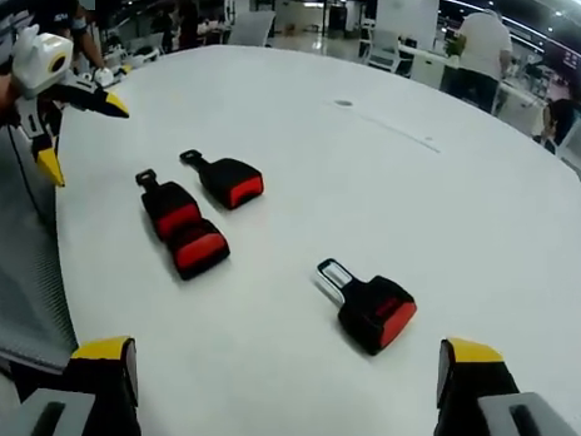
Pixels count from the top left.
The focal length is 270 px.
(1) Would you say pixel (242, 395) lies more than 11 inches from where the camera is?
Solution: No
(2) What's the z-distance of pixel (343, 261) from the camera? A rough figure will do.
Solution: 10 inches
(3) Determine whether pixel (455, 241) or pixel (214, 412) is closer to the camera.
Solution: Pixel (214, 412)
(4) What depth would a depth sensor at the camera report for pixel (446, 133)? A rough figure will do.
Solution: 23 inches
(5) Who's farther from the camera here, pixel (157, 150) or pixel (124, 306)?
Solution: Pixel (157, 150)
(6) how far away is pixel (214, 412) from pixel (343, 261)
A rough figure will do.
Solution: 7 inches
(7) Taking depth into account, what's the distance between pixel (157, 150) and pixel (446, 133)? A rough figure will do.
Solution: 27 inches
(8) What's the as-the-crow-flies distance from pixel (455, 241) to pixel (242, 395)? A rough figure will do.
Solution: 12 inches
